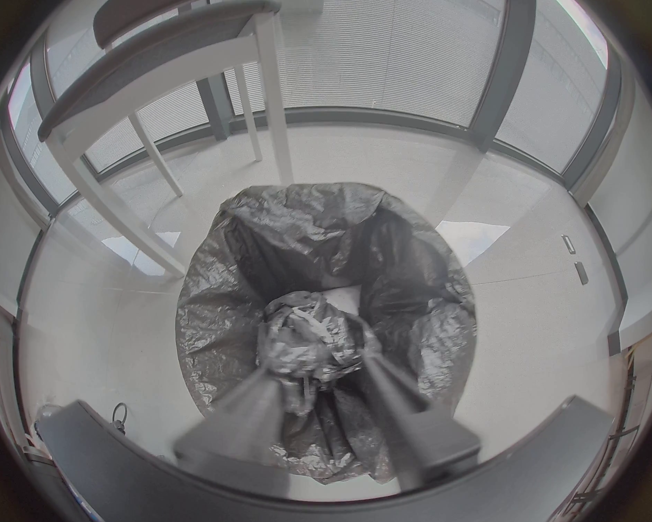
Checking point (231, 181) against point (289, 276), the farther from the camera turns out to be point (231, 181).
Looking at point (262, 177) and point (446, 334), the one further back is point (262, 177).
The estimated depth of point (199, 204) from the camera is 20.1 in.
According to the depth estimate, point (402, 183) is 21.4 in from the camera.
